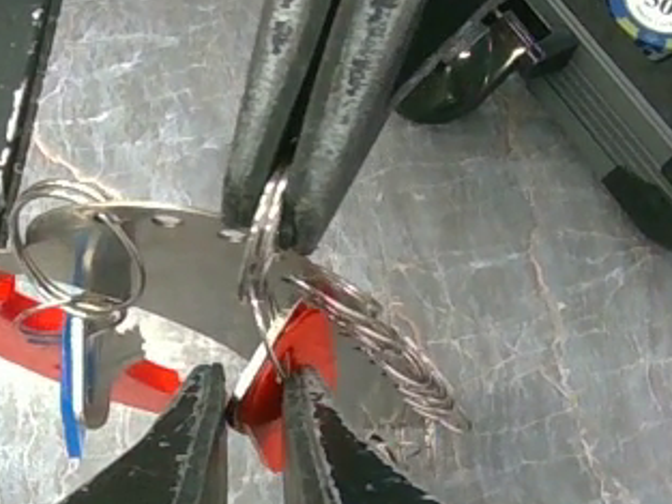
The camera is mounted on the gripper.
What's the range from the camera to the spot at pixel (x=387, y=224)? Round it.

14 in

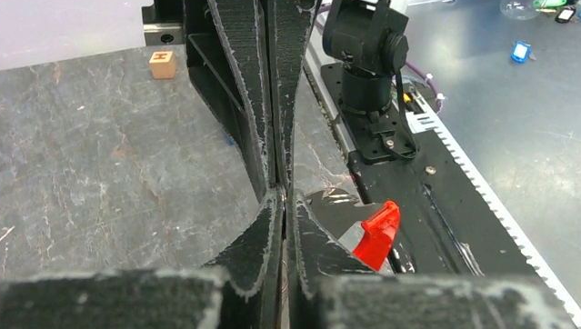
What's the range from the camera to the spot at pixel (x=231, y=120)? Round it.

7 in

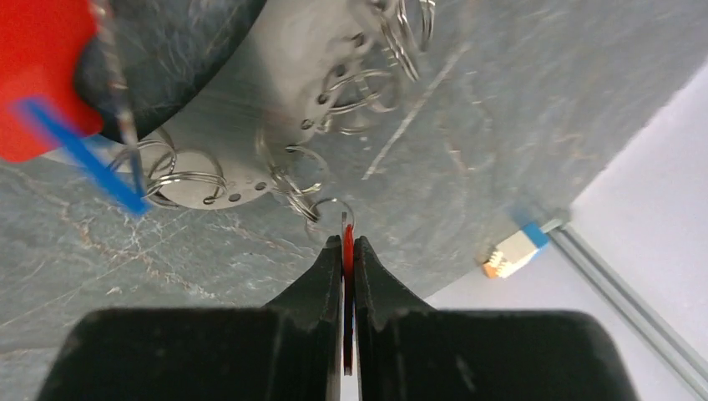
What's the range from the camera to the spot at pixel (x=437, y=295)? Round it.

21 in

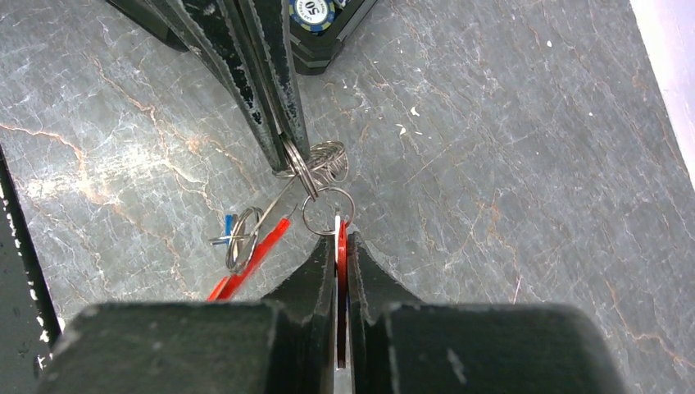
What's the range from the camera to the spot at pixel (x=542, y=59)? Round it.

16 in

